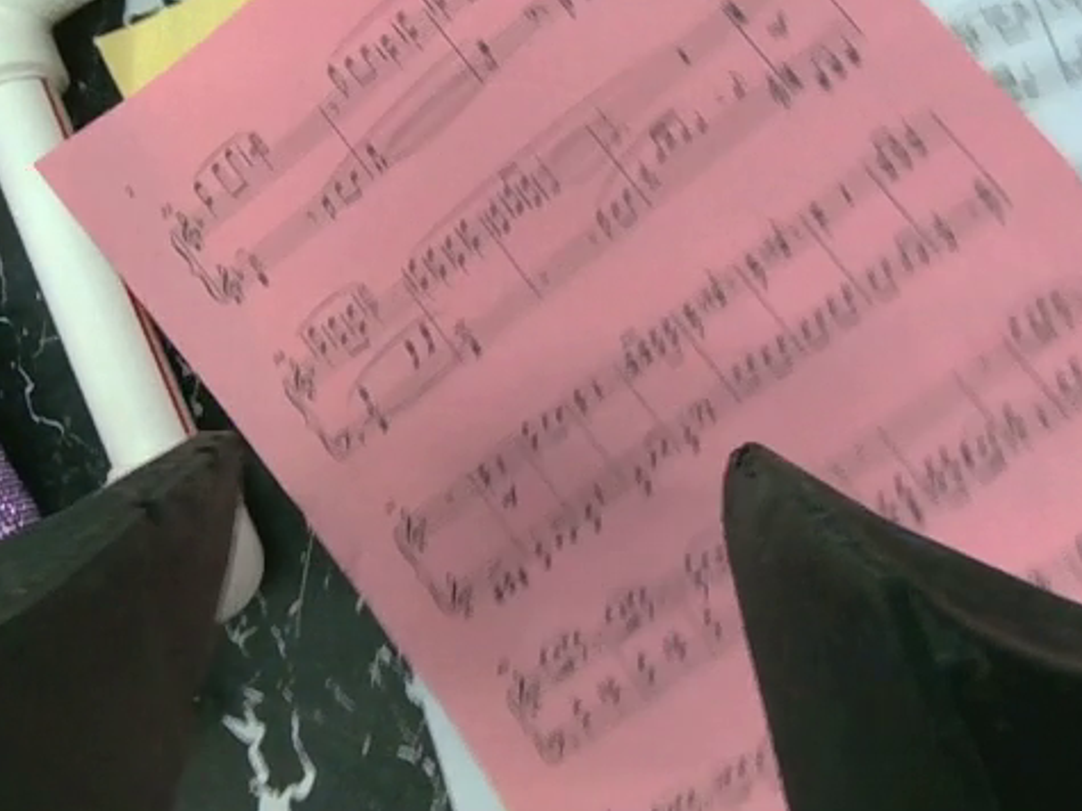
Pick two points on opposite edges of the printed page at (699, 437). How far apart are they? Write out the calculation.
Actual size ~ 21.0 cm
Edge pixels: (427, 680), (1040, 135)
Size in pixels = sqrt((1040 - 427)**2 + (680 - 135)**2) = 820 px
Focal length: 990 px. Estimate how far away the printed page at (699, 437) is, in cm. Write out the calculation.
Distance = focal length * actual size / size in pixels = 990 * 21.0 / 820 = 25.4 cm
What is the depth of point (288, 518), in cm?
29.0
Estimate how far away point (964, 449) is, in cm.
23.3
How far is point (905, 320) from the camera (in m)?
0.238
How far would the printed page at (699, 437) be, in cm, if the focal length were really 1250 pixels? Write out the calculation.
Distance = focal length * actual size / size in pixels = 1250 * 21.0 / 820 = 32.0 cm
